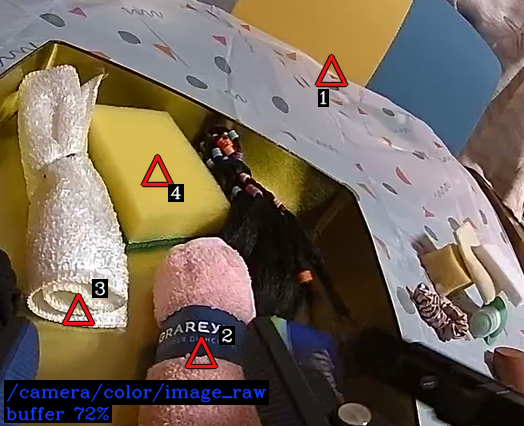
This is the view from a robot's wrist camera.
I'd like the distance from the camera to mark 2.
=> Its depth is about 191 millimeters.
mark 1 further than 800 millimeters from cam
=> Yes.
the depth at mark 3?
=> Estimated at 194 millimeters.
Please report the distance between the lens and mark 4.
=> About 271 millimeters.
